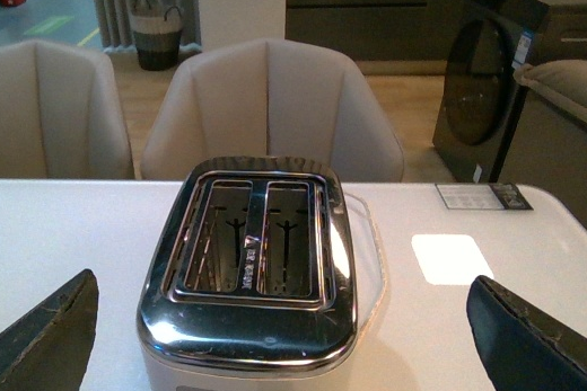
Operator: gripper pushed 39cm where it points... still short of the toaster at pixel (251, 251)? Return a boolean.
Robot: false
Operator: What lateral correction lines the TCP up with the toaster at pixel (251, 251)? Use a full sentence.
Robot: With respect to the gripper tips, the lateral displacement of the toaster at pixel (251, 251) is 0.4cm left.
